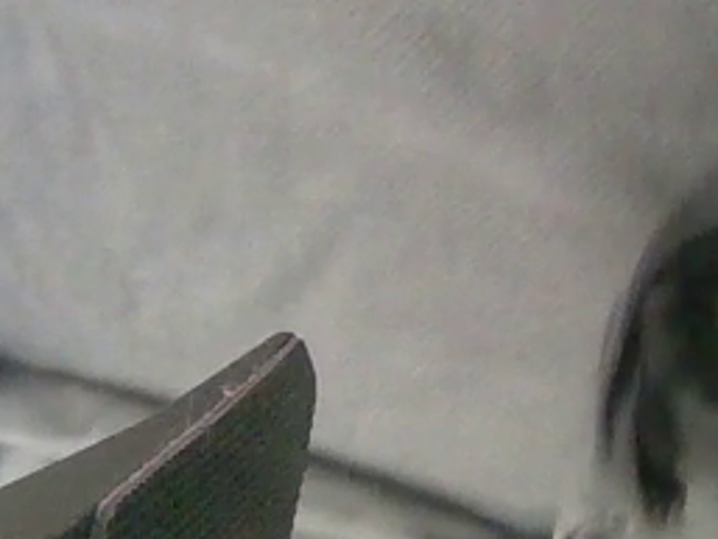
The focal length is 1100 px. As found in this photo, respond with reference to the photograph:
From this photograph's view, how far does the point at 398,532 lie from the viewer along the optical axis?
244 millimetres

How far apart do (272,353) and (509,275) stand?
6.5 cm

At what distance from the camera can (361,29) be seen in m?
0.188

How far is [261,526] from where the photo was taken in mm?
131

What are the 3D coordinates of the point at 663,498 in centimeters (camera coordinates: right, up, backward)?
(5.6, -4.3, -20.0)

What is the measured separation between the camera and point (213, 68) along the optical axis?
0.214m

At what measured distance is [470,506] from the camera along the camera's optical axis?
23.4cm

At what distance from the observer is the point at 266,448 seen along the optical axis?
0.436ft

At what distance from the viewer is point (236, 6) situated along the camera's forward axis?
0.664 ft

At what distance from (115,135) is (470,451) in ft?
0.324

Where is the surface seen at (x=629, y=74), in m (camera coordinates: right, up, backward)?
(0.041, 0.030, -0.161)

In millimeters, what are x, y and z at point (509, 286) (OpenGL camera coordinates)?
(27, -3, -197)

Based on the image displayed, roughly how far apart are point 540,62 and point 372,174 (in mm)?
45

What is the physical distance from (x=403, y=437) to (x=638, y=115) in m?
0.098

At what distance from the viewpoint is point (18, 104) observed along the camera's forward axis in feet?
0.837

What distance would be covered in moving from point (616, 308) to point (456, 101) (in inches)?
1.75

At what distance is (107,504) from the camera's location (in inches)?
3.80
